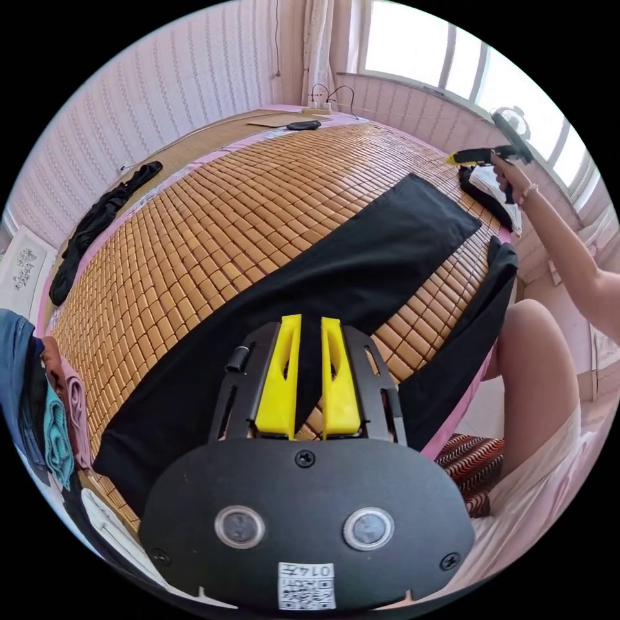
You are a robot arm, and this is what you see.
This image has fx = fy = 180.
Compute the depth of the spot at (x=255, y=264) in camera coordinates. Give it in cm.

28.3 centimeters.

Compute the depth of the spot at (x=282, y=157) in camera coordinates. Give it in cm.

42.5 centimeters.

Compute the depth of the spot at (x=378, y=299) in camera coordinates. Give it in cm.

25.3 centimeters.

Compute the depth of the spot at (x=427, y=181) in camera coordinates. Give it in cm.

40.1 centimeters.

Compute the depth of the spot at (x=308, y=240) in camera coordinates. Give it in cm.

30.2 centimeters.

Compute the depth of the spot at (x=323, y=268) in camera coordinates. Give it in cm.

26.5 centimeters.

